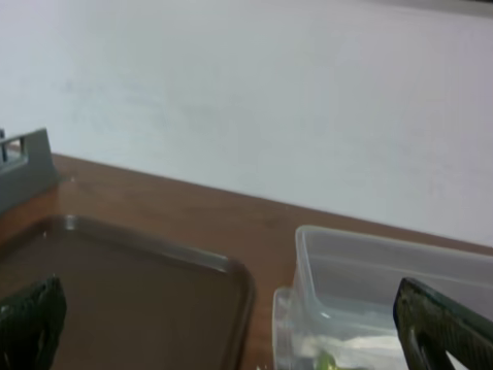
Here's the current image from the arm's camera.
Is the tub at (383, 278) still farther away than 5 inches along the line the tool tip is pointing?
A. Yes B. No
A

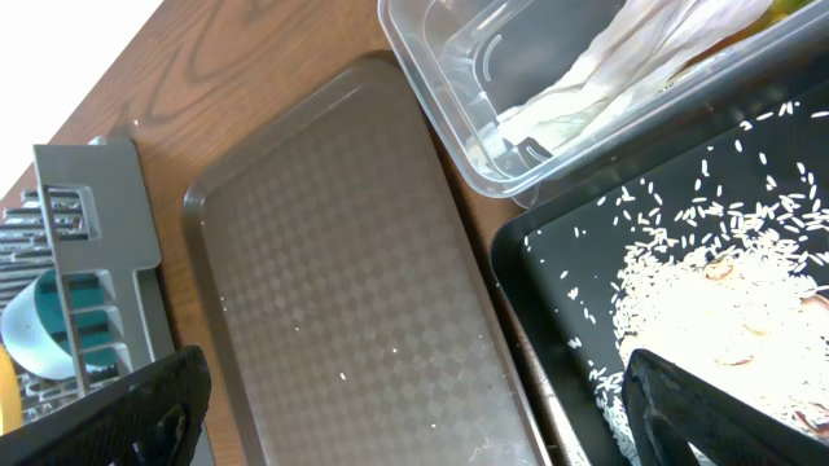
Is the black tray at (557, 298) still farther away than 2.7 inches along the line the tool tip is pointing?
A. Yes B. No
A

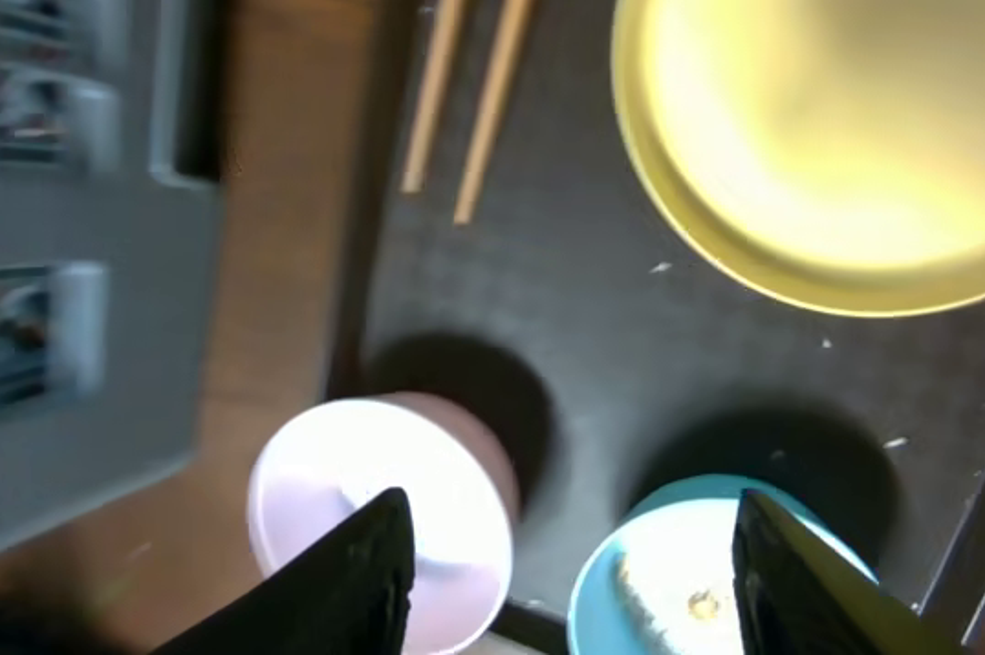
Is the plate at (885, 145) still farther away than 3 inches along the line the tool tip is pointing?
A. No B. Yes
B

